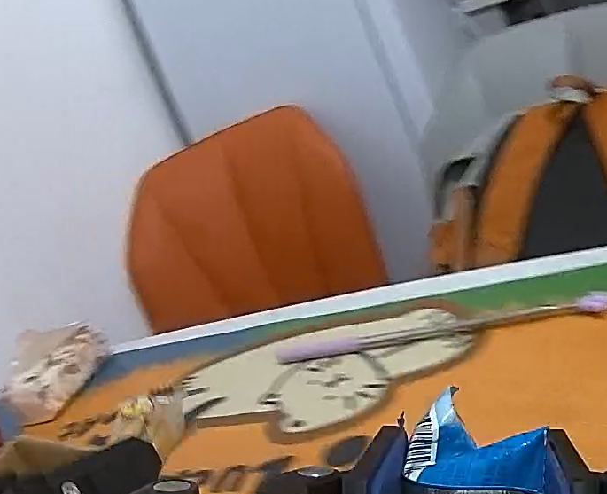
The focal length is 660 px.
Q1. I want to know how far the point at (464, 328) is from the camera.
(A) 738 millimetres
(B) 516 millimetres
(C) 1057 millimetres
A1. B

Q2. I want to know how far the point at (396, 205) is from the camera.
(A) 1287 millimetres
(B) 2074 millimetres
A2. A

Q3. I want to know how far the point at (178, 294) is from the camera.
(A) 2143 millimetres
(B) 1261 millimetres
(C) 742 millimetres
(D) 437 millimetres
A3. B

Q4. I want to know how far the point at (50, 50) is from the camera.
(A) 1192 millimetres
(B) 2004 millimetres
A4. A

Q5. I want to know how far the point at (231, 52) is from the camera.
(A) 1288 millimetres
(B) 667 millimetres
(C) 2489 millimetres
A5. A

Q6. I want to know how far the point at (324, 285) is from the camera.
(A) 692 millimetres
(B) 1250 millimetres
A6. B

